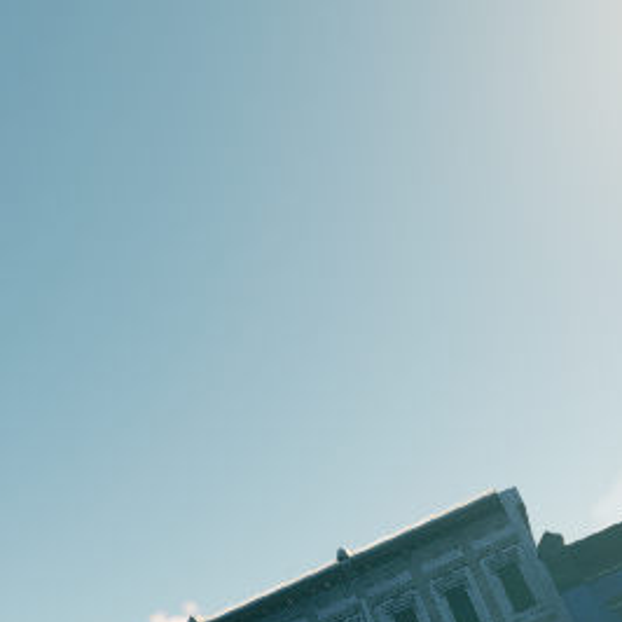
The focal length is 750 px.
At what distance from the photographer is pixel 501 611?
19146 millimetres

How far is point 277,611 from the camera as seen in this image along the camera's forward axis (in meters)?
21.1

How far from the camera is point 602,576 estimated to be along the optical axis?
18.2 metres

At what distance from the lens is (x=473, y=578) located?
785 inches

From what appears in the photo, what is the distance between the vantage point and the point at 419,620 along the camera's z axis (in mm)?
19722

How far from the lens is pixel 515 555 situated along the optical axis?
65.1 feet

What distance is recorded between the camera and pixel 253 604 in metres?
20.9

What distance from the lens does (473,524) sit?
2063cm
